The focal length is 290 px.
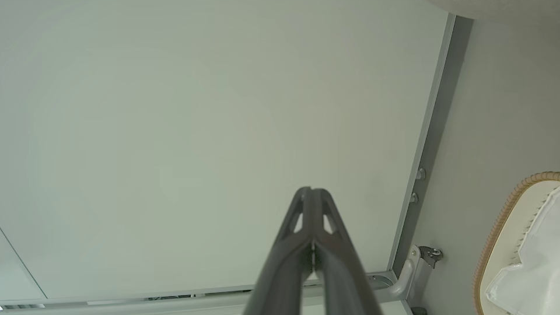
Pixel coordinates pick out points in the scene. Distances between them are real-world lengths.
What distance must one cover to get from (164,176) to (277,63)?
0.413 meters

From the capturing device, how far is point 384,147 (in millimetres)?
769

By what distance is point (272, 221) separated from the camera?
2.830 ft

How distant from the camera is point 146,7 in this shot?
635 millimetres

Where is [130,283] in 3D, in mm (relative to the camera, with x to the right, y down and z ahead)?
(-501, 421, 946)

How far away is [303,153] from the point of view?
0.774 metres

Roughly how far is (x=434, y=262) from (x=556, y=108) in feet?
1.672

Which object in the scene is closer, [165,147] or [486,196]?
[486,196]

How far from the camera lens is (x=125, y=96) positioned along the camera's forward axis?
2.298 ft

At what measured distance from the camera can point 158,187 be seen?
31.36 inches

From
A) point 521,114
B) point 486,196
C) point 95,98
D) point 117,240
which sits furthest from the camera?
point 117,240

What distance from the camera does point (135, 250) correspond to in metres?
0.882

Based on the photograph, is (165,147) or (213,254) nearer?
(165,147)

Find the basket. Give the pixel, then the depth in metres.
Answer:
(493, 238), 0.393 metres

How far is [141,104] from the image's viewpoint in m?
0.709

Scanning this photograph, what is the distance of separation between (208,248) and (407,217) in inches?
26.47

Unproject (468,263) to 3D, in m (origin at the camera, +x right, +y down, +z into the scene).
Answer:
(0.490, 0.272, 0.671)

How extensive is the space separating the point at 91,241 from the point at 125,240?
9.7 cm
